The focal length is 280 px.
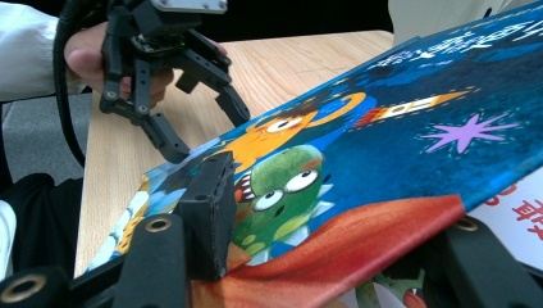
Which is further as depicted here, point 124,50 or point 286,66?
point 286,66

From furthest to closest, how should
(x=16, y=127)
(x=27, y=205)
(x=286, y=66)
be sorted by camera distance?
(x=16, y=127) → (x=286, y=66) → (x=27, y=205)

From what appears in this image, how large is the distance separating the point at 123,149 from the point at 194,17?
14.7 cm

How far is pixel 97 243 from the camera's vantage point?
20.1 centimetres

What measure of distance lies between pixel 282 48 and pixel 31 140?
1.296 metres

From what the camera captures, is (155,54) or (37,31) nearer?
(155,54)

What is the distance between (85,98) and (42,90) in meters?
1.415

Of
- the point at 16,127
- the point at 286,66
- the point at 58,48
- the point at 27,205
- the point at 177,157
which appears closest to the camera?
the point at 177,157

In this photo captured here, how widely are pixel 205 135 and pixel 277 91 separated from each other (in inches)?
5.31

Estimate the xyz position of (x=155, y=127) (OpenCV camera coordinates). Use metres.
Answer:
(-0.086, -0.019, 0.207)

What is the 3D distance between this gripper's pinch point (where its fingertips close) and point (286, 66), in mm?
376

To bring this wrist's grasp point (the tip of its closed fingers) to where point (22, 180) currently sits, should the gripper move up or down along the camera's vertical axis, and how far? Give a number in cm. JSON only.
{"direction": "down", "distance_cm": 2.6}

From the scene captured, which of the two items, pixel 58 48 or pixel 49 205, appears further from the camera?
pixel 49 205

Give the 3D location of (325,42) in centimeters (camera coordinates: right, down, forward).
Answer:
(10.9, -22.0, 55.2)

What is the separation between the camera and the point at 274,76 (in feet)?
1.402

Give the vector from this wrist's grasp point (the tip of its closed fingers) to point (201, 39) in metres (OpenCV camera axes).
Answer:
(-0.074, -0.114, 0.148)

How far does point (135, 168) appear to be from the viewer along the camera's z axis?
10.19 inches

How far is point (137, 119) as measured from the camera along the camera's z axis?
0.204 meters

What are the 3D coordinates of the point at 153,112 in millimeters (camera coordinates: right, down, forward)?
(-141, -50, 333)

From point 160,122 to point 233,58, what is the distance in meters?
0.293

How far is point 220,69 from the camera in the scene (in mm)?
266

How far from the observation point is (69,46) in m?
0.243

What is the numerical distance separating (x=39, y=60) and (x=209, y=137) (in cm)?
18.7

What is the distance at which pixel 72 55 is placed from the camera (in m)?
0.221

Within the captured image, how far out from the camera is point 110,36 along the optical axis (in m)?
0.207

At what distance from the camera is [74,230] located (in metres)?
0.284
